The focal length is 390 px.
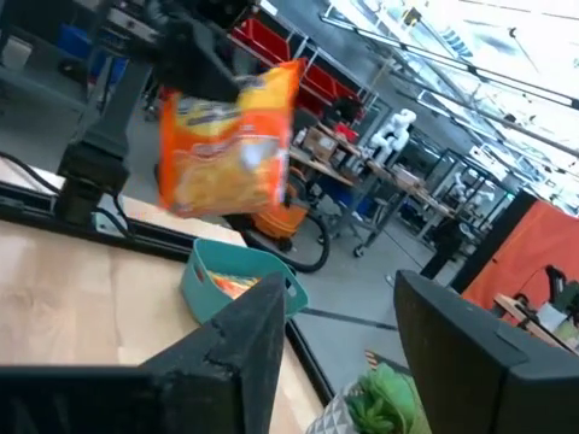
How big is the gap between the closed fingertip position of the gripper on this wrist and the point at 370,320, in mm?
3132

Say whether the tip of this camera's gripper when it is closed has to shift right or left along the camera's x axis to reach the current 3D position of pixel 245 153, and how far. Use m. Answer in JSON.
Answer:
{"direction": "left", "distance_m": 0.046}

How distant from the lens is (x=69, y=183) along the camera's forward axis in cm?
57.5

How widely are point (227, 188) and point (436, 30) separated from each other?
548.0 cm

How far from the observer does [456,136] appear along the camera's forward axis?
5.111 m

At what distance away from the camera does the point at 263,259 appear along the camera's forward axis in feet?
2.473

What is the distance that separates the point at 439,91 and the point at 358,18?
141.6 cm

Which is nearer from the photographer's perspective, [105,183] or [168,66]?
[168,66]

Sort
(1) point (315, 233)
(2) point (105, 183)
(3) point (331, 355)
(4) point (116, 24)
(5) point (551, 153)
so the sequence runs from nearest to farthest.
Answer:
(4) point (116, 24) → (2) point (105, 183) → (3) point (331, 355) → (1) point (315, 233) → (5) point (551, 153)

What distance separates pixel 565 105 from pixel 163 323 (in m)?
5.128

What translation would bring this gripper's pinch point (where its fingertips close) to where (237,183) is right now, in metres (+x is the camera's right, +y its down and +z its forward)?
(-0.053, -0.044, 0.186)

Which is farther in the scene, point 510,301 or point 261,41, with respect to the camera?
point 261,41

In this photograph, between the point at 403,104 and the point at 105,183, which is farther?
the point at 403,104

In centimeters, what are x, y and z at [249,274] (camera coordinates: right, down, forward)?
(-7.7, 10.9, 74.6)

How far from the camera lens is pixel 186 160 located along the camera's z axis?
1.009ft

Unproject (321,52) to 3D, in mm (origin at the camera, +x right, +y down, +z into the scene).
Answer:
(394, -2019, 4773)

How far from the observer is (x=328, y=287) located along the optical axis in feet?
10.343

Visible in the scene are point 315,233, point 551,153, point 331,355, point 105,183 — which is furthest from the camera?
point 551,153

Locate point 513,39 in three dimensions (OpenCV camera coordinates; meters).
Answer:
(2.578, -2.050, 4.389)

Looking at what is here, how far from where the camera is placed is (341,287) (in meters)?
3.292

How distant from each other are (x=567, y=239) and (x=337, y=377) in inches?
109.70

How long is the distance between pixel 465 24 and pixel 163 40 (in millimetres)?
5426

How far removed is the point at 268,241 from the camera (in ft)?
10.255

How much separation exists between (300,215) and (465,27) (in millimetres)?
3491

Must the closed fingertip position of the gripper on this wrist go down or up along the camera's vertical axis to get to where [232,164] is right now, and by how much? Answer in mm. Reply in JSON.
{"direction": "up", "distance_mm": 58}

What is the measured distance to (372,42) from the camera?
5.077 m

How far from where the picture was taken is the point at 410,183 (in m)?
3.859
